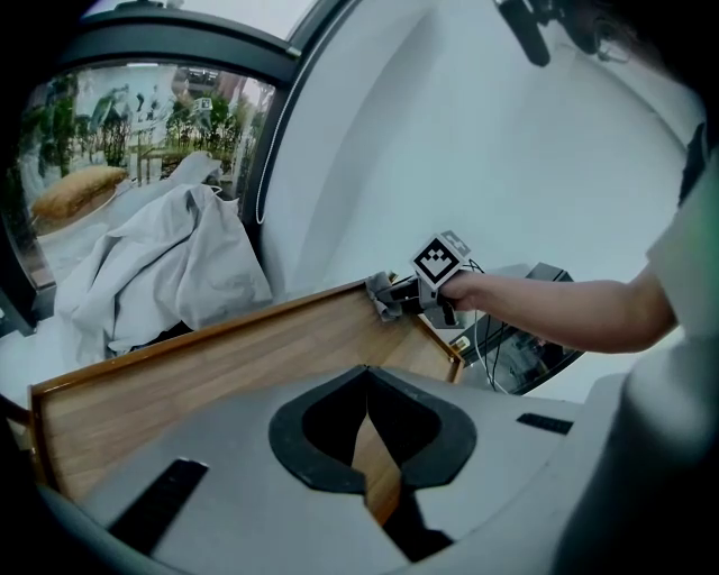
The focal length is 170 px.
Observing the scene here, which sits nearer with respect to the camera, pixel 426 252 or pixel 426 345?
pixel 426 252

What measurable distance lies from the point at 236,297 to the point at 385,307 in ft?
0.975

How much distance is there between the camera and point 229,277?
0.894 feet

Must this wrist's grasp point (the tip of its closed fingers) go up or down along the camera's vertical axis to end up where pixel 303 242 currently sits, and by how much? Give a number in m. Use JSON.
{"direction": "up", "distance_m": 0.150}

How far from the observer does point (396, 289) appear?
31.7 centimetres

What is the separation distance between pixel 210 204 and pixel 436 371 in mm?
541

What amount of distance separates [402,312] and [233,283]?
34.9cm

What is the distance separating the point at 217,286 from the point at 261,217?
0.291m

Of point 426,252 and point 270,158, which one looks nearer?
point 426,252

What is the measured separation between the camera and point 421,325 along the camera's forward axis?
0.361 metres

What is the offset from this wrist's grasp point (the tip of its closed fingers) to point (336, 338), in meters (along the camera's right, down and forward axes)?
(-0.046, 0.028, 0.140)

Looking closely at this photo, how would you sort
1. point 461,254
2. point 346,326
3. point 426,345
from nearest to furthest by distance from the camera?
point 461,254 < point 346,326 < point 426,345

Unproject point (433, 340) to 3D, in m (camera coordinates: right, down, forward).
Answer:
(0.158, 0.123, 0.348)

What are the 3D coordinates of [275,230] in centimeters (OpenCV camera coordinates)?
(-23.4, -14.9, 42.3)

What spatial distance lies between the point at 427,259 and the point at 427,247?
19 millimetres

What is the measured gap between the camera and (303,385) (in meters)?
0.076

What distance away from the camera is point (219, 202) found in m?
0.262

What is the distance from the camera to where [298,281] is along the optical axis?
1.454ft

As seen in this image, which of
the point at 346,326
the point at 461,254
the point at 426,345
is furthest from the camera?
the point at 426,345

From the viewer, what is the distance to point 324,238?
1.307 ft

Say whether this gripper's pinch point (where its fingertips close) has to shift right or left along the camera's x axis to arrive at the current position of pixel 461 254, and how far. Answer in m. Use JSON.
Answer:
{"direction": "right", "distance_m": 0.136}

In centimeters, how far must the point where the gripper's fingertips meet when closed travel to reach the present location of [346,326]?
16.8

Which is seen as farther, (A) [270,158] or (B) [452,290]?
(A) [270,158]

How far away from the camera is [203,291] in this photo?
236 mm

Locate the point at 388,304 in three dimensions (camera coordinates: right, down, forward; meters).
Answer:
(0.054, 0.040, 0.340)

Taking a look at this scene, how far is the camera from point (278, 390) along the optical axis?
71 millimetres

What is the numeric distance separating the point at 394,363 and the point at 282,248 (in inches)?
15.07
